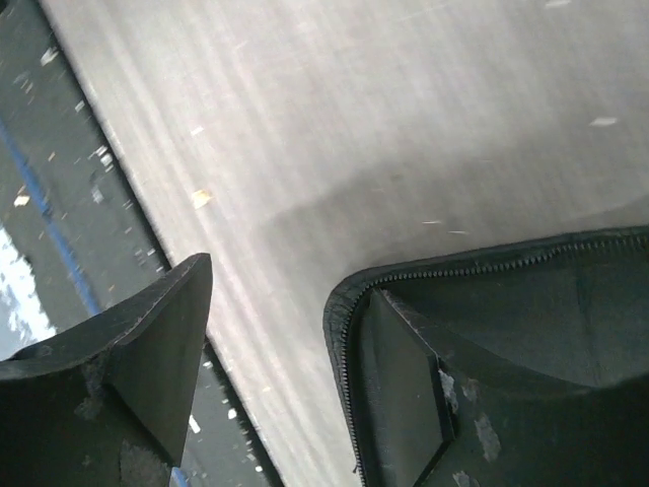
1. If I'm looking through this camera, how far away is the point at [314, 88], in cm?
About 15.5cm.
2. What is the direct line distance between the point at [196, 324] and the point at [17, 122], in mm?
About 178mm.
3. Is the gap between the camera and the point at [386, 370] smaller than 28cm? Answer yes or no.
Yes.
